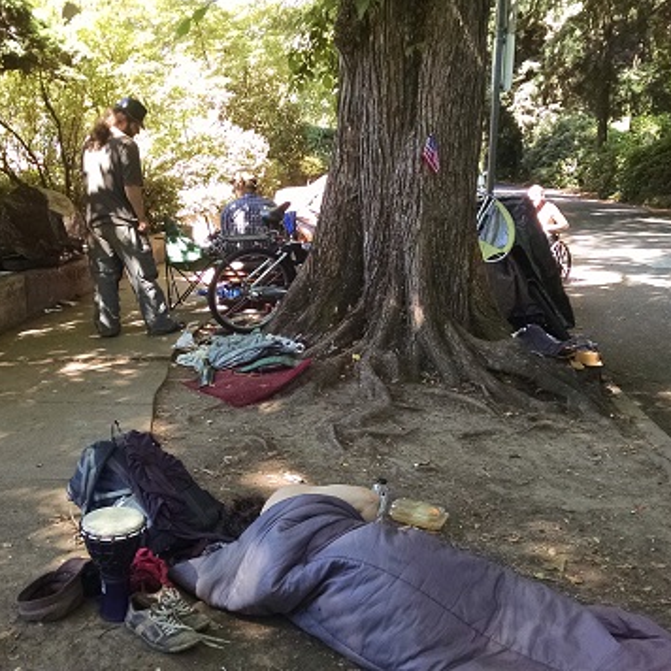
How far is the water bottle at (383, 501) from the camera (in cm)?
378.1
